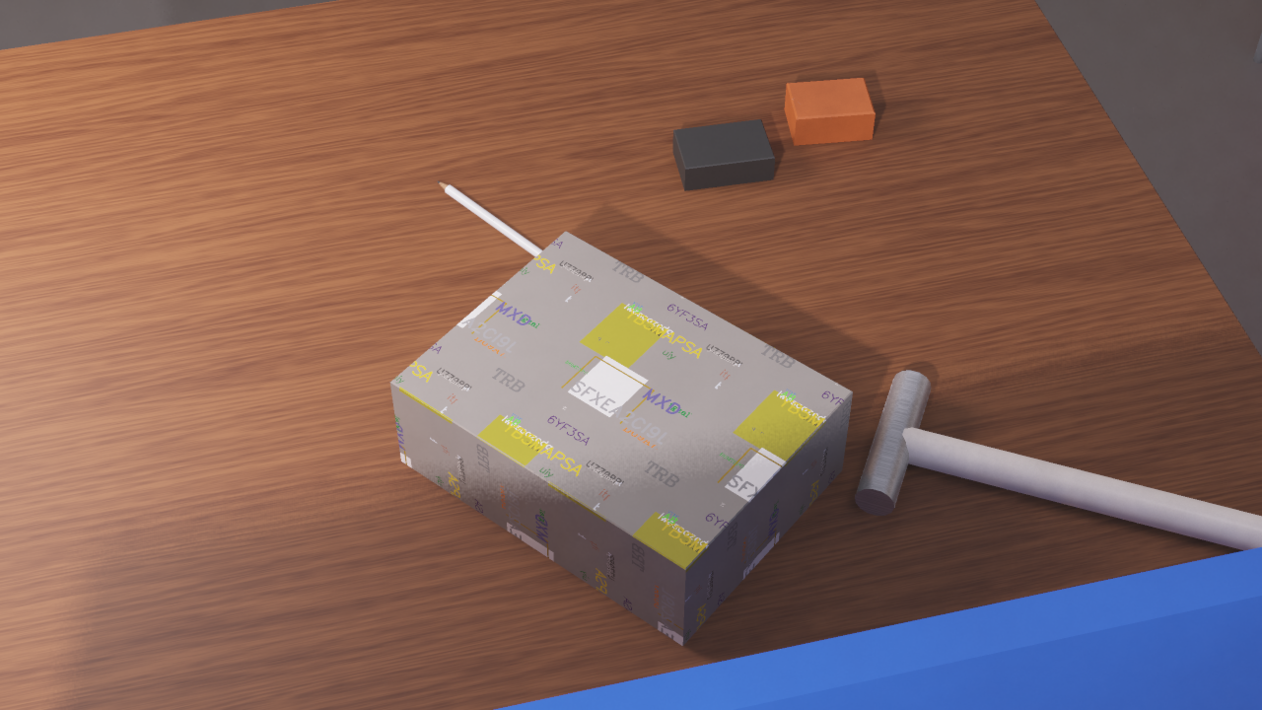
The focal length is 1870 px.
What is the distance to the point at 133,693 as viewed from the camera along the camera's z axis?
3.788 ft

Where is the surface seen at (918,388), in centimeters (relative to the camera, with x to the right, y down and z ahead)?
(19.8, 2.3, 129.0)

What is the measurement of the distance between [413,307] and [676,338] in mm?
233

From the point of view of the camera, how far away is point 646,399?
47.45 inches

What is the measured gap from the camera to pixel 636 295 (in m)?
1.27

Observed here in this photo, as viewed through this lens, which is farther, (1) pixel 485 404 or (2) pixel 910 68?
(2) pixel 910 68

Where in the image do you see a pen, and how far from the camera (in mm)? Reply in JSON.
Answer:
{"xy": [491, 219], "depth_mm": 1427}

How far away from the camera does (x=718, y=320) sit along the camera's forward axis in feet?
4.11

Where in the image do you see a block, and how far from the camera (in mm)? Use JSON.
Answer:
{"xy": [829, 111], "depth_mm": 1476}

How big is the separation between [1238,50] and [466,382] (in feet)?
7.00

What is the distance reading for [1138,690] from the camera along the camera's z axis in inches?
28.23

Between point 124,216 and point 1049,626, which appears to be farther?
point 124,216

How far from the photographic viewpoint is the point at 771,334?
1357 mm

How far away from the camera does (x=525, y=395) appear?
1.21 m

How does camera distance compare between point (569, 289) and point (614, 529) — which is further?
point (569, 289)

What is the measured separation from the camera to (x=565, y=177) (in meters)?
1.47

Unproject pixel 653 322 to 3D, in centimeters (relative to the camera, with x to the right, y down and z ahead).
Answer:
(1.5, -2.1, 125.1)

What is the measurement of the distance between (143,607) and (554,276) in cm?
34.7

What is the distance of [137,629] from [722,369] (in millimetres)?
408
